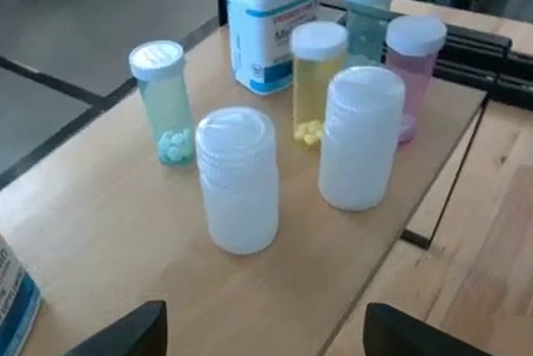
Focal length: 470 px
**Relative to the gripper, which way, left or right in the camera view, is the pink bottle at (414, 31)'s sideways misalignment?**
Right.

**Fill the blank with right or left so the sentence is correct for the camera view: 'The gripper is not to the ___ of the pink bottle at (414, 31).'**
Right.

